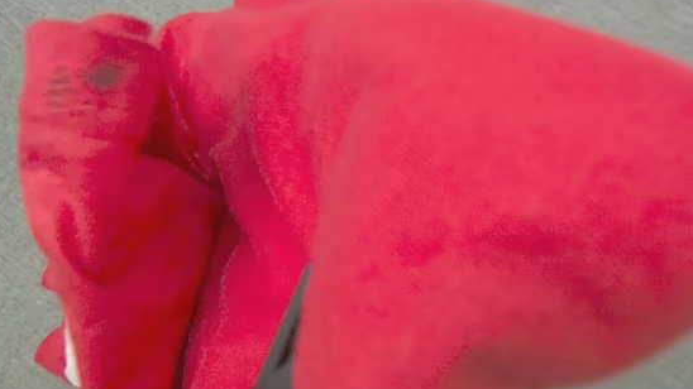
The estimated depth of the point at [629, 17] from the camera is 25 centimeters.
The distance between the lens and the point at [648, 377] is 20 centimeters.
The point at [648, 377] and the point at [629, 17] are 14 centimeters apart.
By my estimate, the point at [8, 277] is 26 centimeters from the camera.
The point at [8, 277] and the point at [684, 365] are 26 centimeters apart.
